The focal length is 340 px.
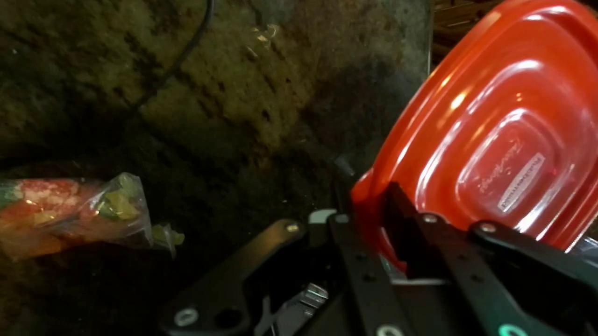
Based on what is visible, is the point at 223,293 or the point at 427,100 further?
the point at 427,100

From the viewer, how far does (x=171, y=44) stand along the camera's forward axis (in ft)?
0.79

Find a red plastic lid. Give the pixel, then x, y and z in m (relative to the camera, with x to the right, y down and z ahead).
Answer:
[504,140], at (0.102, -0.015, 0.173)

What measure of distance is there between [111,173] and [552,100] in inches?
11.78

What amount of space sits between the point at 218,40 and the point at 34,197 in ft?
0.57

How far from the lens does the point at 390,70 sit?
294 mm

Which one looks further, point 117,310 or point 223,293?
point 117,310

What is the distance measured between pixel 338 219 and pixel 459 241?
4.1cm

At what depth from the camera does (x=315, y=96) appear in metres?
0.29

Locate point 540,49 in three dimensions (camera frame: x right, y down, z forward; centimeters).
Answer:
(11.1, -5.6, 15.9)

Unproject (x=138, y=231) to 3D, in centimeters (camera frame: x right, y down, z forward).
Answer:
(-12.4, 4.7, 26.1)

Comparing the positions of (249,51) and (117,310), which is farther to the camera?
(117,310)

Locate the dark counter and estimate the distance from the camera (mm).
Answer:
(280,93), 278 mm

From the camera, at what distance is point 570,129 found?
183 mm

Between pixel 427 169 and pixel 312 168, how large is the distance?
0.548 feet

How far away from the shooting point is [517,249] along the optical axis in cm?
10.8

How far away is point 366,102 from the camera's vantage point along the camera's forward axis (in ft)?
1.00

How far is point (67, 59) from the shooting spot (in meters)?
0.23

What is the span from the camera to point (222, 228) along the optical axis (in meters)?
0.33
